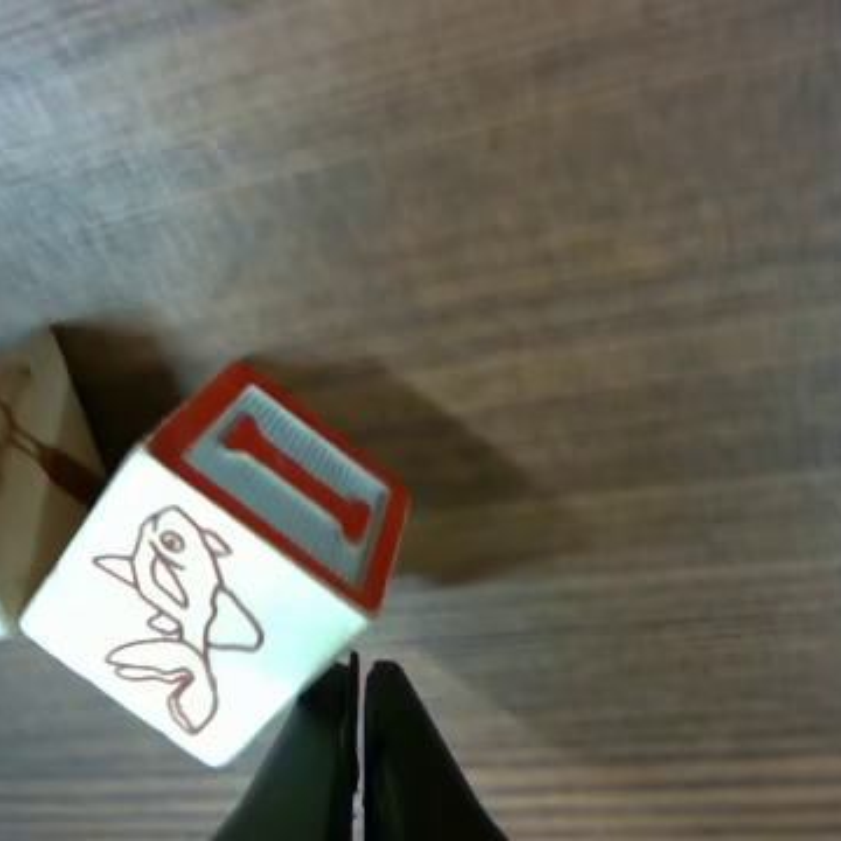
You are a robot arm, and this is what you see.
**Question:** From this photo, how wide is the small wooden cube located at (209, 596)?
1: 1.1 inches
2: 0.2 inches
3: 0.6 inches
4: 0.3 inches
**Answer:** 1

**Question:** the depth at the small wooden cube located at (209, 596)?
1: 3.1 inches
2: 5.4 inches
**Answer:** 1

